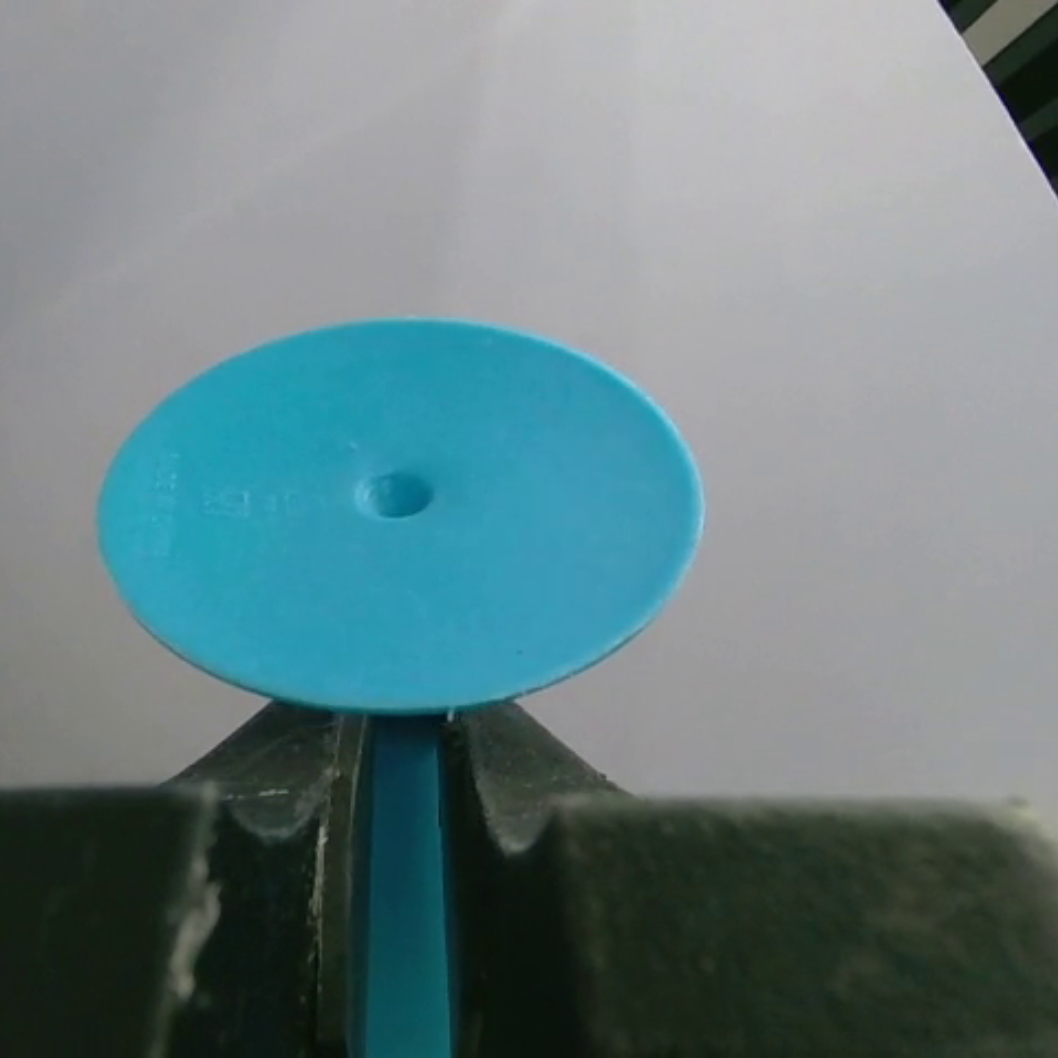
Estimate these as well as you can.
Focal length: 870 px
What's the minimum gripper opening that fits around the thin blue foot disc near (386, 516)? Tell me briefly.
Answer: Best guess: 7.2 cm.
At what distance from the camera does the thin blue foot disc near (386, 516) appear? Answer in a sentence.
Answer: The depth is 10.4 cm.
